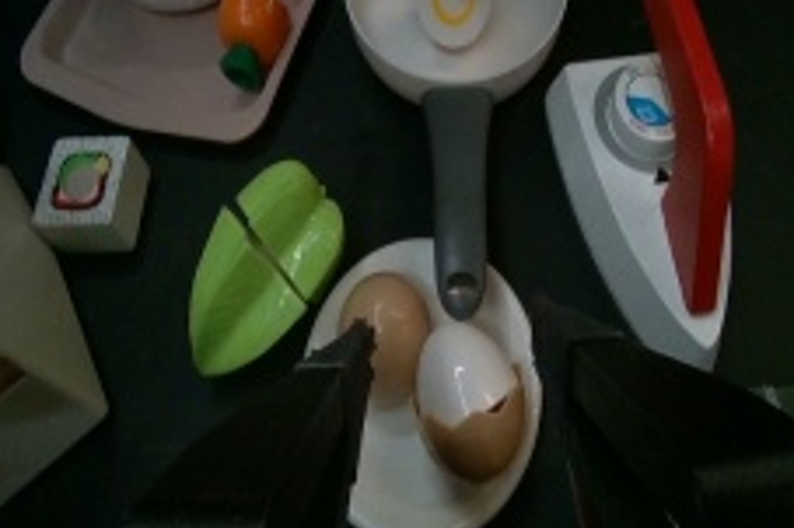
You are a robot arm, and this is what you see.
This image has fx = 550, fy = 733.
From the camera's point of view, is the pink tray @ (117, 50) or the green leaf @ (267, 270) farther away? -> The pink tray.
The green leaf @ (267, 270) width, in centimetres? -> I'd estimate 5.0cm.
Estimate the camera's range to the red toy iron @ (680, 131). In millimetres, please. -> I'd say 219mm.
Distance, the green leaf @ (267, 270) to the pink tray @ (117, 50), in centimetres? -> Best guess: 18.3cm.
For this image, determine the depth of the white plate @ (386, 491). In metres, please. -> Estimated at 0.217m.
